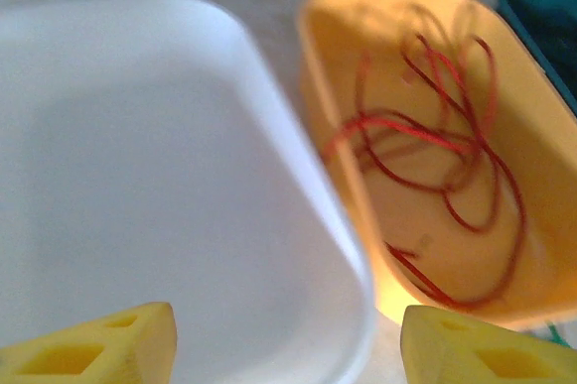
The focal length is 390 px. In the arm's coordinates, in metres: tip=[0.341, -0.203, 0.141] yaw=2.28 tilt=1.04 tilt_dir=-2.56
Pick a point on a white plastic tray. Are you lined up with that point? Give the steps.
White plastic tray: at (147, 168)
Where the gripper would land if lowered vertically: (238, 379)
Offset right in the image: about -0.067 m
Offset up in the image: about 0.120 m
Image right, in the arm's axes = (cos(yaw), sin(yaw)) = (cos(2.28), sin(2.28)) = (-0.651, 0.759)
Image up, in the arm's axes = (-sin(yaw), cos(yaw)) = (-0.759, -0.651)
Move = offset right * image right + offset up * image up = -0.067 * (-0.651, 0.759) + 0.120 * (-0.759, -0.651) = (-0.047, -0.129) m
Goal = tip + move = (0.341, -0.203) + (-0.047, -0.129) = (0.294, -0.332) m
Distance to move = sqrt((-0.047)^2 + (-0.129)^2) = 0.137 m
Lined up (within 0.02 m)? 0.137 >= 0.02, so no
